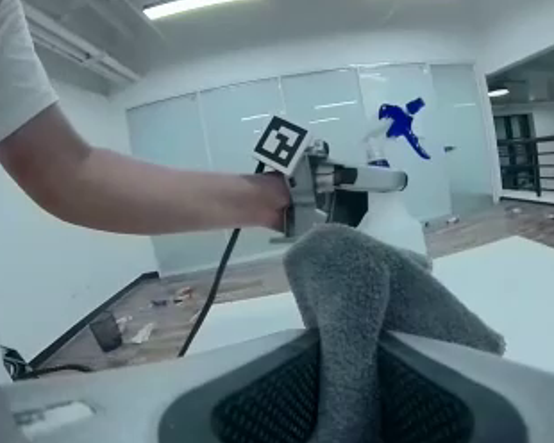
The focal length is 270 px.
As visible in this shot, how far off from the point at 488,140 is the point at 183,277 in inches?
196.55

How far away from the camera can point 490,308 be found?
39.0cm

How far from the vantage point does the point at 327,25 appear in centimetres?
318.0

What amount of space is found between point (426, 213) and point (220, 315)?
3738 mm

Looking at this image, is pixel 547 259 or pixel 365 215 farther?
pixel 547 259

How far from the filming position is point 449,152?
133.70 inches

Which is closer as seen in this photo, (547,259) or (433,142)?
(547,259)

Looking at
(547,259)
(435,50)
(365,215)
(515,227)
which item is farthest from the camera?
(435,50)

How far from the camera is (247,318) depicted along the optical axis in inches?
24.31

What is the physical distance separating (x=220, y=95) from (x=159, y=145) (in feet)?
3.448

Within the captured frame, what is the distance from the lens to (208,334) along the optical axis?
0.594 m

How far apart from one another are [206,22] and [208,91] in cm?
104.1

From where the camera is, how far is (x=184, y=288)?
3.142m

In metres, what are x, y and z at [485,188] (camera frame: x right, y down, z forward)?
(3.318, -0.488, 3.468)

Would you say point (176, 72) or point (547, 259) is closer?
point (547, 259)

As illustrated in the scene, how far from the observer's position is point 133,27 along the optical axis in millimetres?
3108

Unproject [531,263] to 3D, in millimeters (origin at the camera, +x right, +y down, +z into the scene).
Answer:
(580, 117, 449)

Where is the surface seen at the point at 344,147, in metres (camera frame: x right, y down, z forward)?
(0.881, -1.004, 3.460)

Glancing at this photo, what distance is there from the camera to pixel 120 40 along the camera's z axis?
3147 mm

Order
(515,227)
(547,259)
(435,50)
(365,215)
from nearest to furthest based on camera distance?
(365,215), (547,259), (515,227), (435,50)

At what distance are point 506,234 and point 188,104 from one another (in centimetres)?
425.8

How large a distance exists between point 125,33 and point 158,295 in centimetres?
329.6

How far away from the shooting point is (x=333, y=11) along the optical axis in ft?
10.273
